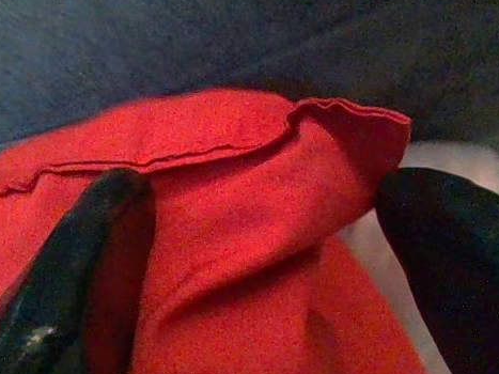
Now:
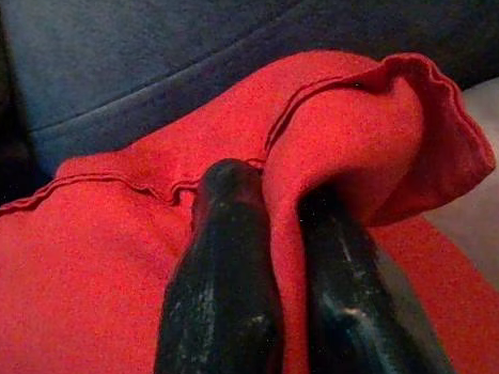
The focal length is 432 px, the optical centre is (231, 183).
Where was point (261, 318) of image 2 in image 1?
on the gripper
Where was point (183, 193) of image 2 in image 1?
moved
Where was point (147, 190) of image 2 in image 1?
moved
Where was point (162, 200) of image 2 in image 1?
moved
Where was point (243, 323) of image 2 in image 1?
on the gripper
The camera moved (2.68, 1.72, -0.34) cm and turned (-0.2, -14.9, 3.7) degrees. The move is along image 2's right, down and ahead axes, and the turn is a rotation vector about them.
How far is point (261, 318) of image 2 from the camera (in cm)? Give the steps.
Match in image 1: it moves with the camera, so can't triangulate
Depth ≈ 5.5 cm
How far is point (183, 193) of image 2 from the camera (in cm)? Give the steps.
Match in image 1: it moved, so can't triangulate
Depth ≈ 12.4 cm
